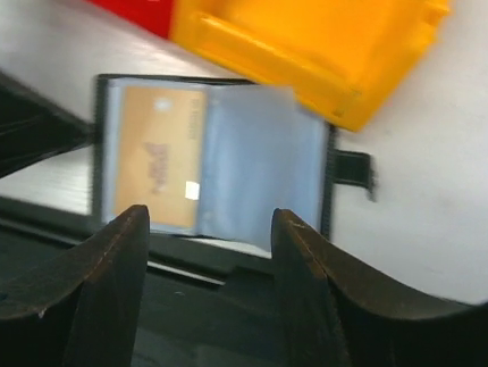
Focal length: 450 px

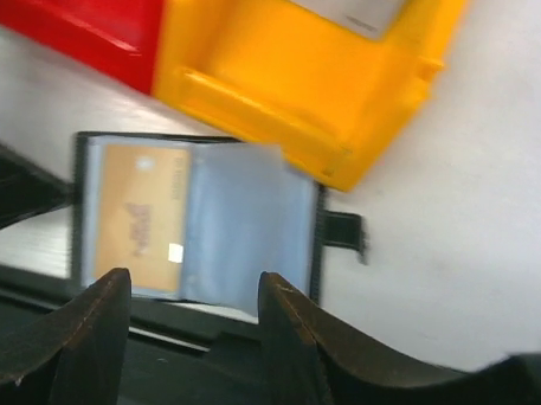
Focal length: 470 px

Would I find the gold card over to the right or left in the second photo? left
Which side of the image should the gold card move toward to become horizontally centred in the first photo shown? right
